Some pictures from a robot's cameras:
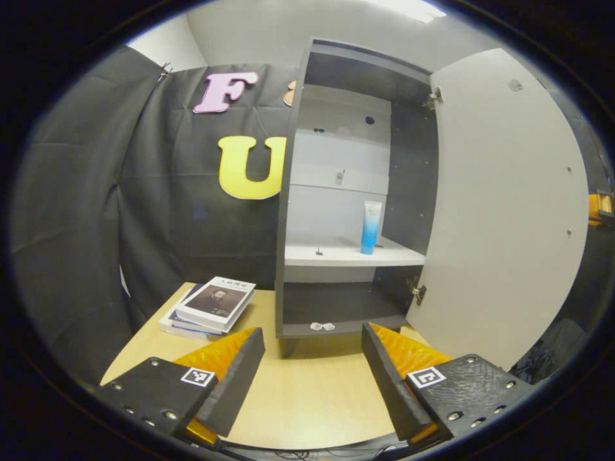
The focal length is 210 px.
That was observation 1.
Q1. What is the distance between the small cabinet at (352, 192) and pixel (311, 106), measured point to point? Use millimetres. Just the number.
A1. 401

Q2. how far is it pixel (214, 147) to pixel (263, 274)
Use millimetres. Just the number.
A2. 707

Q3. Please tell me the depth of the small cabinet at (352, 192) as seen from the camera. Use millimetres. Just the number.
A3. 712

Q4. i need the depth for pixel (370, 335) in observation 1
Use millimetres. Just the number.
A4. 124

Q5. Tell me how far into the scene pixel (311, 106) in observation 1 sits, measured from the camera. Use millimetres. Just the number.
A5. 625

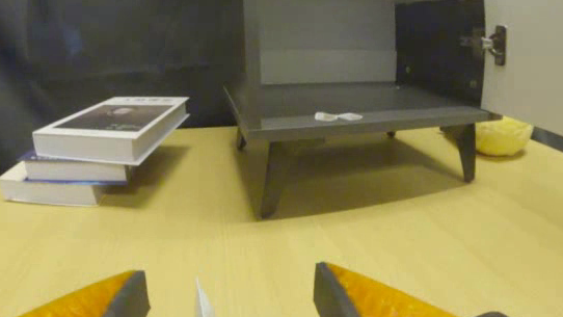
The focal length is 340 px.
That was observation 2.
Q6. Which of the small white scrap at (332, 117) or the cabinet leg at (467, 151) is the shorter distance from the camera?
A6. small white scrap

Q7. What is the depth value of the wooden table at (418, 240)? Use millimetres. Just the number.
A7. 401

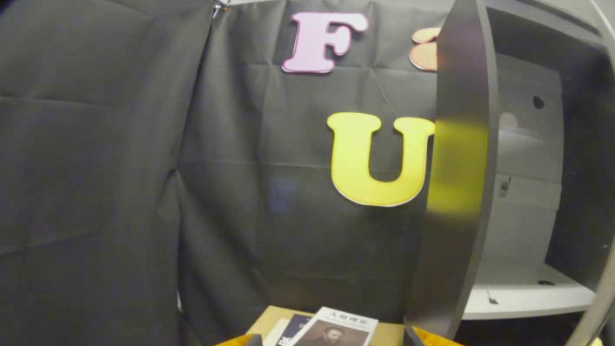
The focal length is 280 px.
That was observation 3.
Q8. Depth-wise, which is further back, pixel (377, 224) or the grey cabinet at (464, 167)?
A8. pixel (377, 224)

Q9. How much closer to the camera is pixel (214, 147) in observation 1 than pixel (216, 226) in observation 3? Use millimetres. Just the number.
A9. 149

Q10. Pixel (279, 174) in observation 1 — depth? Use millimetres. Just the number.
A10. 851

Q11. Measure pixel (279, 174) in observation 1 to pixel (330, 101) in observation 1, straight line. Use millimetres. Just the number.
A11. 415

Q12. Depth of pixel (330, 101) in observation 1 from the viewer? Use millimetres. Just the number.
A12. 627

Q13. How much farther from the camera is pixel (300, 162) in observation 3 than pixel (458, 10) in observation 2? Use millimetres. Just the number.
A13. 445

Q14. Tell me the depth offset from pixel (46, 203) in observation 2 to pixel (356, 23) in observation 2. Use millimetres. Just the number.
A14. 206

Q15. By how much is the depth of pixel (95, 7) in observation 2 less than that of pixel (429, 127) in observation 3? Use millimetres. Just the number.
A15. 177

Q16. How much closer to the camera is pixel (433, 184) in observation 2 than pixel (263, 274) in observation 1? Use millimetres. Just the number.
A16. 379

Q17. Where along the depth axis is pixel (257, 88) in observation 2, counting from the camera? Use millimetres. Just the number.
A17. 361

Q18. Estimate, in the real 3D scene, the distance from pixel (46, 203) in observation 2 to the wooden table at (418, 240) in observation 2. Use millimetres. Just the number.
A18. 548

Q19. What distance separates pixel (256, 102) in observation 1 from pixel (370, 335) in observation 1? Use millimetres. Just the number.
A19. 1097

